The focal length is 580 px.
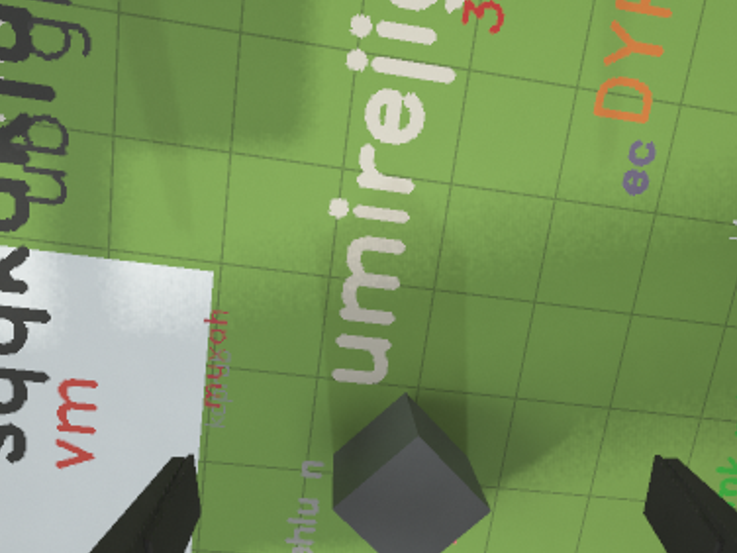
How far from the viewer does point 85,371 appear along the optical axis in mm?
156

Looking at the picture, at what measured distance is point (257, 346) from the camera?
157 mm

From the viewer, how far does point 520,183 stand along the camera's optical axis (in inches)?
6.01

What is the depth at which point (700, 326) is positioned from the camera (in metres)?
0.162

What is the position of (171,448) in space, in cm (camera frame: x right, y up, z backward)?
(-5.5, -4.8, -16.1)

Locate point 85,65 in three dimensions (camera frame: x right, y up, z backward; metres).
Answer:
(-0.067, 0.050, -0.143)

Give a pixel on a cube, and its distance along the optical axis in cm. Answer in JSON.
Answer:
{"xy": [406, 487], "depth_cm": 13.7}

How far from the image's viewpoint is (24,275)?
0.495ft

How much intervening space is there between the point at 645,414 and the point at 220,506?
0.412ft

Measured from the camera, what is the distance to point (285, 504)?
16.6 centimetres

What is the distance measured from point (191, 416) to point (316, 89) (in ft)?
0.304

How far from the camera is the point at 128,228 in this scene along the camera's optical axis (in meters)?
0.150

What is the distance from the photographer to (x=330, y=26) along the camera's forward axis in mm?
144
